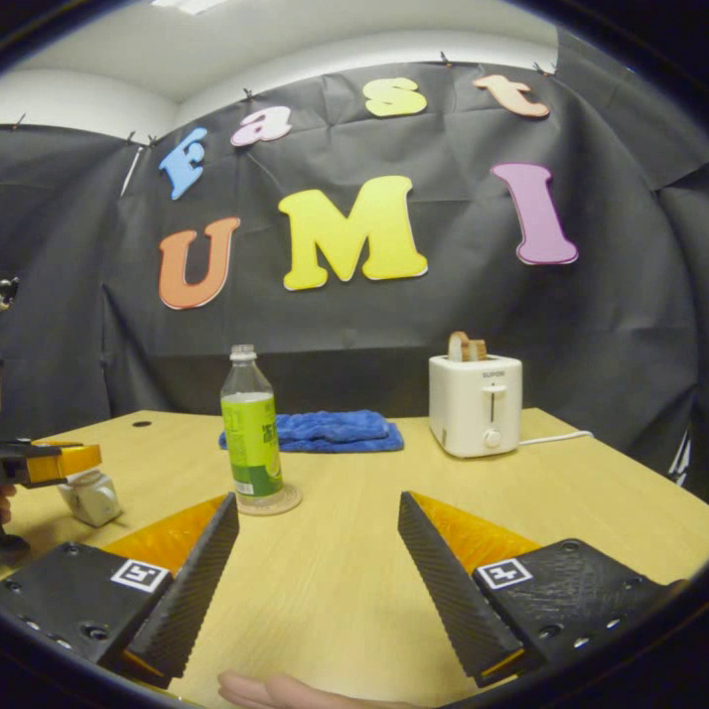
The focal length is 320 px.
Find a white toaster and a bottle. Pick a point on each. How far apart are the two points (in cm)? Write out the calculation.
White toaster: at (473, 387), depth ~ 40.7 cm
Bottle: at (248, 409), depth ~ 32.8 cm
Gap in the image plane ~ 28.9 cm
Depth gap = 40.7 - 32.8 = 7.9 cm
Straight-line distance = sqrt(gap in the image plane**2 + depth gap**2) = sqrt(28.9**2 + 7.9**2) = 30.0 cm
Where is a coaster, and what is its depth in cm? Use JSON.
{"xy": [288, 496], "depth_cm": 36.4}
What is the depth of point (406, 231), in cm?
66.7
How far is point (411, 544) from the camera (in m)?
0.11
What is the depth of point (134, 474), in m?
0.43
